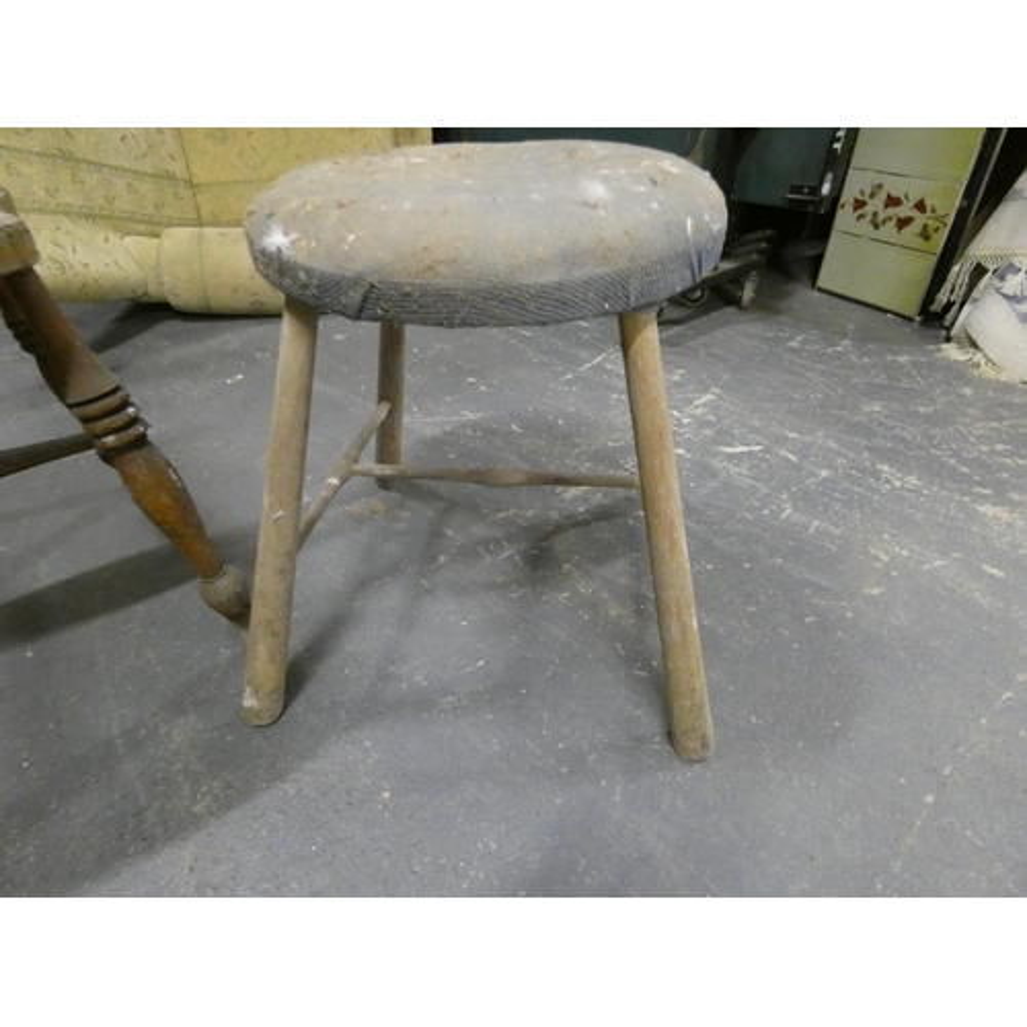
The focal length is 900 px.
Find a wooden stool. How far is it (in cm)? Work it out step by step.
Location: (483, 278)
Edges: (268, 721), (526, 142)
Span in pixels = sqrt((526 - 268)^2 + (721 - 142)^2) = 634 px
Real span ≈ 49.0 cm
Distance = focal length * real span / span in pixels = 900 * 49.0 / 634 = 69.6 cm
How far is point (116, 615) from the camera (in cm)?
99.3
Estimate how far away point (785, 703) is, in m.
0.90
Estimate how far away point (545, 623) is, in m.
0.98
